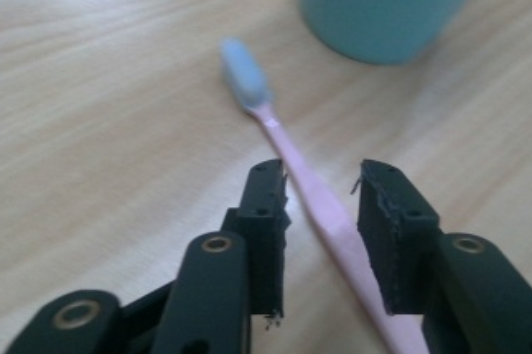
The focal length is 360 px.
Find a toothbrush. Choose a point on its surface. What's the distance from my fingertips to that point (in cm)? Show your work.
Where the fingertips would meet: at (331, 202), depth ≈ 11.2 cm
Toothbrush: at (336, 228), depth ≈ 13.4 cm
Forward = object depth − fingertip depth = 13.4 − 11.2 = 2.2 cm
Right of the fingertips ≈ 0.4 cm
Down from the fingertips ≈ 1.0 cm
Straight-line distance = √(forward² + right² + down²) = √(2.2² + 0.4² + 1.0²) = 2.4 cm
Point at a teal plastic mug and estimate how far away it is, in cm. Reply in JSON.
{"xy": [378, 30], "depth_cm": 14.6}
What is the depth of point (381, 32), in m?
0.146
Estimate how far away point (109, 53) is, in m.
0.148
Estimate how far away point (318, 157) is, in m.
0.144
